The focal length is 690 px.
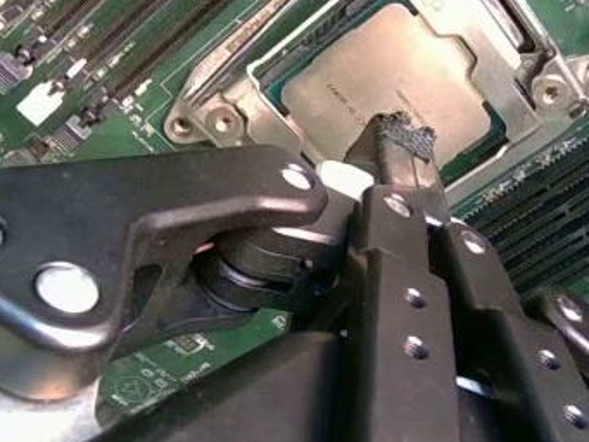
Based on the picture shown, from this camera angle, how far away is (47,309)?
70mm

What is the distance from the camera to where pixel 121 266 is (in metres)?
0.08

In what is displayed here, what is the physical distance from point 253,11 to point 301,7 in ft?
0.04

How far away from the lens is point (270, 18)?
166 mm

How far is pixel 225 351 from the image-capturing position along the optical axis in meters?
0.23

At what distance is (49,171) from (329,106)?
0.313ft

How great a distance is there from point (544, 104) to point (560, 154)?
2.1 centimetres

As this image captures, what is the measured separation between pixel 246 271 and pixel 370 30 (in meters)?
0.07

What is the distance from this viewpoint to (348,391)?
0.08 meters

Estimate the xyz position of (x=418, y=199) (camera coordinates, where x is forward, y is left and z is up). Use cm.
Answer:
(13.1, -2.4, 0.4)

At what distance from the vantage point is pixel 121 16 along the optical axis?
16.6 cm

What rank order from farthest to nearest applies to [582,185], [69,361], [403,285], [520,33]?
1. [582,185]
2. [520,33]
3. [403,285]
4. [69,361]

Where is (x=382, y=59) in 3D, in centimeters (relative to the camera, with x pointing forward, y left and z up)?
(16.3, -2.1, 3.9)

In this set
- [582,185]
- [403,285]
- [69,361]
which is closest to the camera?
[69,361]

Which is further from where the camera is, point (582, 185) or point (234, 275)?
point (582, 185)

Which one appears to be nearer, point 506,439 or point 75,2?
point 506,439

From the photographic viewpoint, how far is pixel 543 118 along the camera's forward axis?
171 mm

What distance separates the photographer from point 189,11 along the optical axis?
0.542 ft

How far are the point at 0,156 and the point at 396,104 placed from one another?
0.361 ft

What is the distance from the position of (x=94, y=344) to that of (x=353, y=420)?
27 mm

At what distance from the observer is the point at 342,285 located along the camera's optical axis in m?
0.10

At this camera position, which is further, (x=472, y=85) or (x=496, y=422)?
(x=472, y=85)

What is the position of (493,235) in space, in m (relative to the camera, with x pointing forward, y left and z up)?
(0.195, -0.058, -0.004)
